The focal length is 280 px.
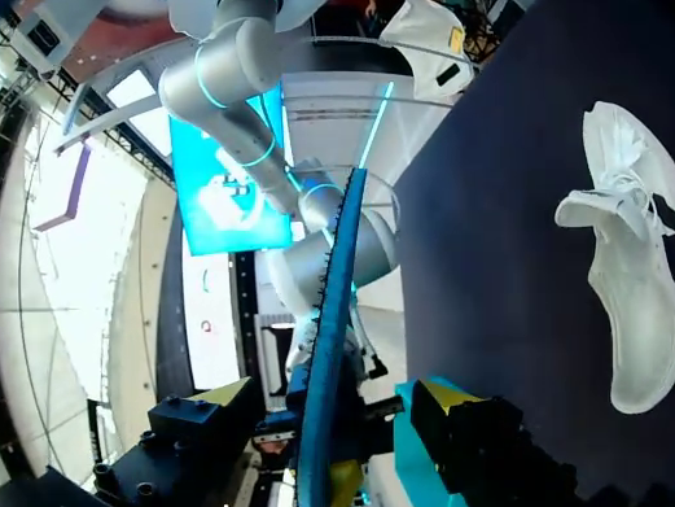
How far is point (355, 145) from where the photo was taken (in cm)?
423.3

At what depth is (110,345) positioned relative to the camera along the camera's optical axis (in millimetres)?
3605

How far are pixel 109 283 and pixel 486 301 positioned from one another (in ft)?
18.28

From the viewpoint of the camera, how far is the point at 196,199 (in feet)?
4.56

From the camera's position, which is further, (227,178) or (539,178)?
(227,178)

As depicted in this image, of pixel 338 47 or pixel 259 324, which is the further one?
pixel 259 324

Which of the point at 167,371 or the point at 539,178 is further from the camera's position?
the point at 167,371

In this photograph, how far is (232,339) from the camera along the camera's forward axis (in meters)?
6.06

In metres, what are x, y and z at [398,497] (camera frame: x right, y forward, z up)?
(1.065, 3.199, -4.098)

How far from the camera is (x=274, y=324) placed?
6843mm

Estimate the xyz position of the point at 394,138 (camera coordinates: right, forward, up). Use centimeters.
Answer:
(69.3, 311.4, 142.6)

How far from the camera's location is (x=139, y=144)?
3.78 m

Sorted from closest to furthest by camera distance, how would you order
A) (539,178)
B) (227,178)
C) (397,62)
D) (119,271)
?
(539,178) < (227,178) < (397,62) < (119,271)

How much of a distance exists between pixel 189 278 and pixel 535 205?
682.9 cm

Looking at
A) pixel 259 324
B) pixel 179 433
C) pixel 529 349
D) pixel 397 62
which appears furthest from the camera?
pixel 259 324

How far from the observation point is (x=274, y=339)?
682.0 cm

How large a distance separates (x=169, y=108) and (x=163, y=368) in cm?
623.0

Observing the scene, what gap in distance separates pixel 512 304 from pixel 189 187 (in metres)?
1.55

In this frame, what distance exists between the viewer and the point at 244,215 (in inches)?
58.09

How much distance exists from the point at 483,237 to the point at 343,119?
145.41 inches

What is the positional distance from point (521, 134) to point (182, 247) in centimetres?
688.6

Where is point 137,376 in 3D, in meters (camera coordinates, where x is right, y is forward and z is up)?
(-4.002, 3.982, -2.343)

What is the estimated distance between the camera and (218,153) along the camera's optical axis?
1320 millimetres
